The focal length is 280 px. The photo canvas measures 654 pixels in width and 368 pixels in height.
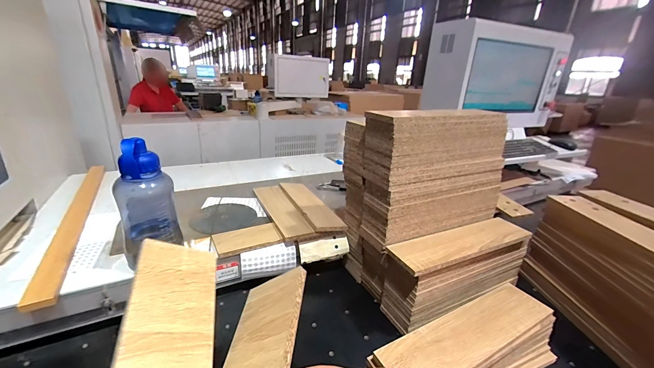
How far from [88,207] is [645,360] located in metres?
1.289

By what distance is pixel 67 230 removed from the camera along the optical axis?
2.283 ft

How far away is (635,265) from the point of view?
0.531 meters

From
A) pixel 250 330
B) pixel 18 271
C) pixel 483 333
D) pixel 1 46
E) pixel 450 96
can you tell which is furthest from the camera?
pixel 450 96

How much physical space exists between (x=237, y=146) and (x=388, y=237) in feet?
6.592

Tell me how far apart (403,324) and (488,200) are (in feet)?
1.261

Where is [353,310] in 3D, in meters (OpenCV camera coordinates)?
(0.063, 0.301, 0.676)

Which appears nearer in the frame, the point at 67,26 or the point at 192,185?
the point at 192,185

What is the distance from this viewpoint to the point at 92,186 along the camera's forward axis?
0.895 metres

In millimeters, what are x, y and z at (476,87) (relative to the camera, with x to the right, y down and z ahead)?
(601, -389, 1148)

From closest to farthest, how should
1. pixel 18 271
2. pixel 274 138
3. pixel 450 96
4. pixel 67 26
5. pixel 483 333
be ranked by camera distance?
pixel 483 333 → pixel 18 271 → pixel 450 96 → pixel 67 26 → pixel 274 138

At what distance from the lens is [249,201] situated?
0.924 m

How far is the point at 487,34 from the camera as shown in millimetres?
1297

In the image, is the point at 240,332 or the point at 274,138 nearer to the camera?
the point at 240,332

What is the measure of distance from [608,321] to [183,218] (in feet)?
3.330

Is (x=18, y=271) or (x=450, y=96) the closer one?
(x=18, y=271)

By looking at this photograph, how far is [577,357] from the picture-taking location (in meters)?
0.575

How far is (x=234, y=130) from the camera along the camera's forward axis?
2302 millimetres

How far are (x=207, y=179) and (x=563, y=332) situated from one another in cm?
109.9

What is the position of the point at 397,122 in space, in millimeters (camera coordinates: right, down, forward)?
(131, -115, 530)

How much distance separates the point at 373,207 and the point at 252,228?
0.323m

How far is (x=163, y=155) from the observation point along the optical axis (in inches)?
88.46

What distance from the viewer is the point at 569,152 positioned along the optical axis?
1224 millimetres
